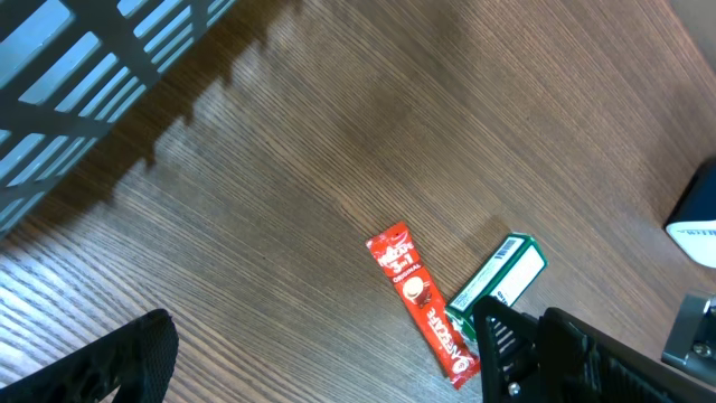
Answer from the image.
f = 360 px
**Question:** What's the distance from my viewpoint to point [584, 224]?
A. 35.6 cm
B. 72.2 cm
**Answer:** A.

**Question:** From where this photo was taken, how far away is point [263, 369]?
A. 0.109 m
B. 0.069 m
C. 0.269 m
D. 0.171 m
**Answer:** C.

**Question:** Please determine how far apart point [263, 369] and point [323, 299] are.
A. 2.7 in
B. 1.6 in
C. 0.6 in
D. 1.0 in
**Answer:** A.

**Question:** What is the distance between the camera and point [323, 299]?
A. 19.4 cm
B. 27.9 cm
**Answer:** B.

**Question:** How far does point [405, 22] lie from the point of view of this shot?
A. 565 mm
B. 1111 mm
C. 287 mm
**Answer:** C.

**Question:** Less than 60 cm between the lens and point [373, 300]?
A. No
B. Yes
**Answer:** B.

